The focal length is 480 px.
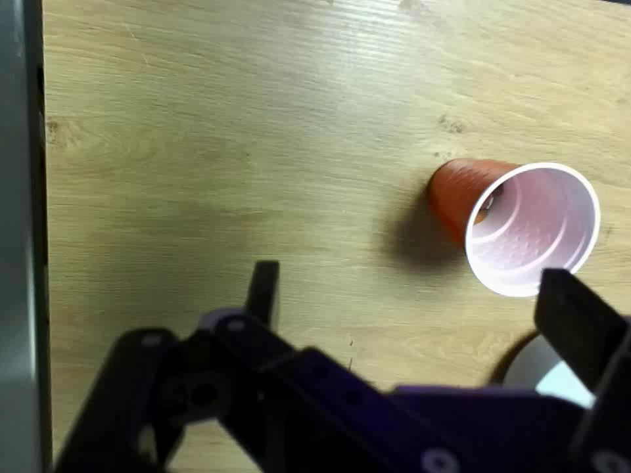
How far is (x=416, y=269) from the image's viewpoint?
480 mm

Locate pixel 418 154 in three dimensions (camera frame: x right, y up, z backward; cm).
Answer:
(9.4, 7.6, -44.5)

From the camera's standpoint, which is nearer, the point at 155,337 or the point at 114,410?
the point at 114,410

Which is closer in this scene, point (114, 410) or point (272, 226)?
point (114, 410)

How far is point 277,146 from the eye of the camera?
424 mm

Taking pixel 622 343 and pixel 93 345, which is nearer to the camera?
pixel 622 343

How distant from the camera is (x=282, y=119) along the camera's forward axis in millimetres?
418

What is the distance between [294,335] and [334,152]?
0.609 ft

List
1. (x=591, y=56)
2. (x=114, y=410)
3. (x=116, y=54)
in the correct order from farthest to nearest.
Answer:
(x=591, y=56)
(x=116, y=54)
(x=114, y=410)

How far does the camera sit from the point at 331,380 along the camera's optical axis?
3.55 inches

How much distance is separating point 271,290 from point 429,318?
1.281 ft

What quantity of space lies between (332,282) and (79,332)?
0.242 metres

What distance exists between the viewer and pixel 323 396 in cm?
8.5

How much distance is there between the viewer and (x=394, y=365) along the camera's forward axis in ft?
1.671

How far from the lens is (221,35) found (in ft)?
1.283

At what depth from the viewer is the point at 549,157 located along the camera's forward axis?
0.465 metres

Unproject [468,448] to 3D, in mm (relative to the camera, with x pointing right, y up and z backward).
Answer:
(26, -36, -81)

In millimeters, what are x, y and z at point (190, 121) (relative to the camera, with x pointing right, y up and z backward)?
(-106, 98, -407)

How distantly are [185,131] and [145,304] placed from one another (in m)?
0.165

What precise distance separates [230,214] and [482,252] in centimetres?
23.5

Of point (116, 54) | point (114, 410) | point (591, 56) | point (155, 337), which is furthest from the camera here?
point (591, 56)

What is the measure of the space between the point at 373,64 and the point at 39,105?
0.915 ft

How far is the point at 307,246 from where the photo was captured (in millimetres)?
456
